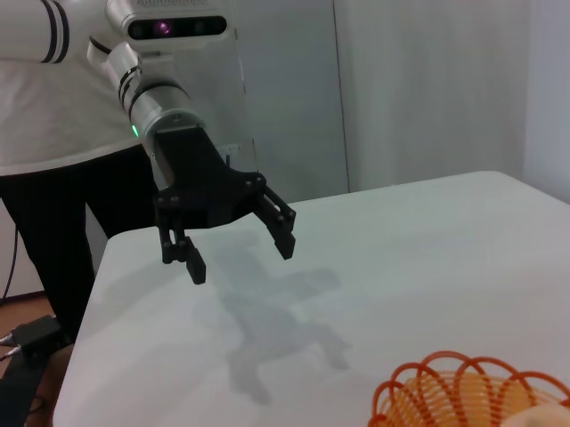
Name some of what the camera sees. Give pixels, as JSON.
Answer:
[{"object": "white shirt", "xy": [53, 99]}]

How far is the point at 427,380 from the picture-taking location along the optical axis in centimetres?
34.3

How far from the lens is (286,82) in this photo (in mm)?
1670

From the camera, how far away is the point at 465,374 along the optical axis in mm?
345

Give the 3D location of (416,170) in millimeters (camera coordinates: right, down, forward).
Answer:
(292, -104, 1260)

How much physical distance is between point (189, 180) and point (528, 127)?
2.028 feet

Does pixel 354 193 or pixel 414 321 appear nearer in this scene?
pixel 414 321

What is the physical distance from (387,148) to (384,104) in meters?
0.113

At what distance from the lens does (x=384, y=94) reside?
136.9 cm

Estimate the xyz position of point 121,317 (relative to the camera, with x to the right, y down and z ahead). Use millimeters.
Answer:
(-172, 104, 549)

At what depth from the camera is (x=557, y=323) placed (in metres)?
0.479

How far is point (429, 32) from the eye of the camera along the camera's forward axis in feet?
3.521

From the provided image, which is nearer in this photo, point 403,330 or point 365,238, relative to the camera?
point 403,330

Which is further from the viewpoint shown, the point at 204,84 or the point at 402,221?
the point at 204,84

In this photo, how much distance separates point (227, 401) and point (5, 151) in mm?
723

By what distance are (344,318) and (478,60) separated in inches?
23.80

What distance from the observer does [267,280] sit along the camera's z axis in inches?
23.30

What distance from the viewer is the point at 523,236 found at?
25.23 inches
